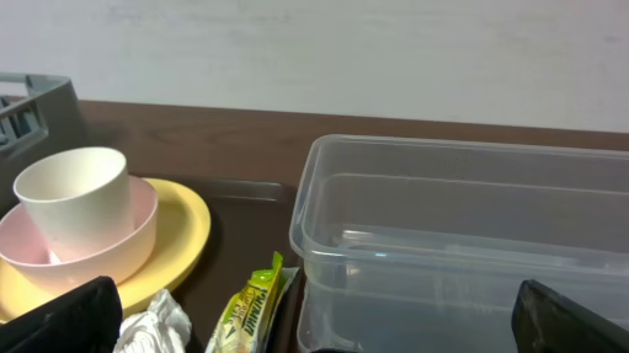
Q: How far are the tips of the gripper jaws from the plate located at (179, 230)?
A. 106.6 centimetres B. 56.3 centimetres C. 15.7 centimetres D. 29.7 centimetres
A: D
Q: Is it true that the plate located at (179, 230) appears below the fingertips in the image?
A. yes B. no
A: B
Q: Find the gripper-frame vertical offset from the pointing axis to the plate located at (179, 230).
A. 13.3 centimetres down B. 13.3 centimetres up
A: A
